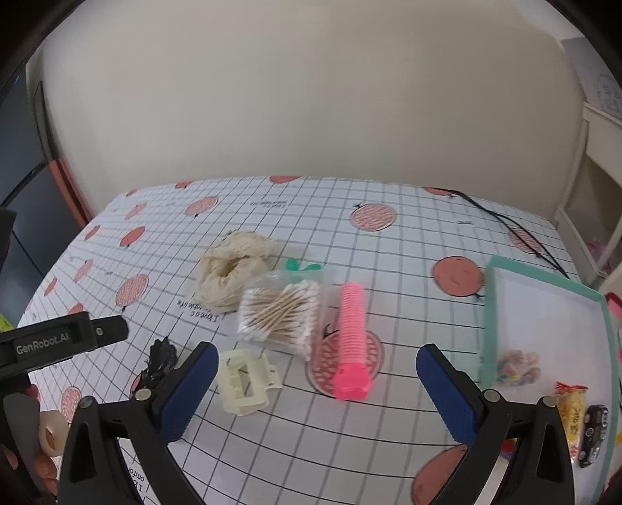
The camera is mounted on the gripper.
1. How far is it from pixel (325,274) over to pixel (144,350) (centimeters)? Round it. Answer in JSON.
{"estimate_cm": 23}
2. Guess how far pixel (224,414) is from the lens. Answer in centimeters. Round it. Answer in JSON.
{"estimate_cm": 17}
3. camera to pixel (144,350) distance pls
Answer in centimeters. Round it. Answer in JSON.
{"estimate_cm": 22}
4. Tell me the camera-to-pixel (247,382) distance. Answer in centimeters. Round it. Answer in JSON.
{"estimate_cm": 19}
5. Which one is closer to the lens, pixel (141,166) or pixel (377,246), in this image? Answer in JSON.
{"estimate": "pixel (377,246)"}
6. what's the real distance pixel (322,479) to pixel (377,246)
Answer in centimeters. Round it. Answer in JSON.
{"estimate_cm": 25}
